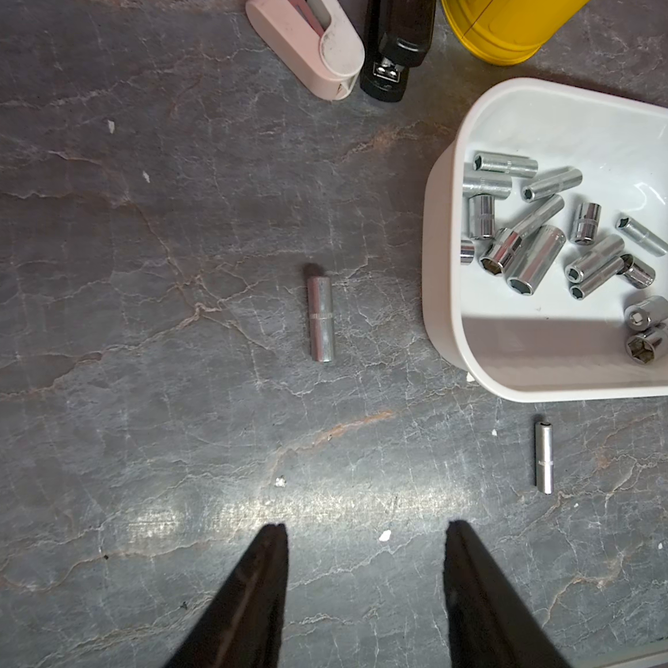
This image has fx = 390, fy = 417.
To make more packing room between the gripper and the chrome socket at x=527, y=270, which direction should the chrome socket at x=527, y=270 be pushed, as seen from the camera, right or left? right
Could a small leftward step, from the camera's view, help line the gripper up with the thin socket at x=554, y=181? no
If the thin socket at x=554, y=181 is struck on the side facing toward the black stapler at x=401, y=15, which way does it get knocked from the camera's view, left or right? right
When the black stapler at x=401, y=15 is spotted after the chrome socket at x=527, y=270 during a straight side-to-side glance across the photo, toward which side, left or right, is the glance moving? left
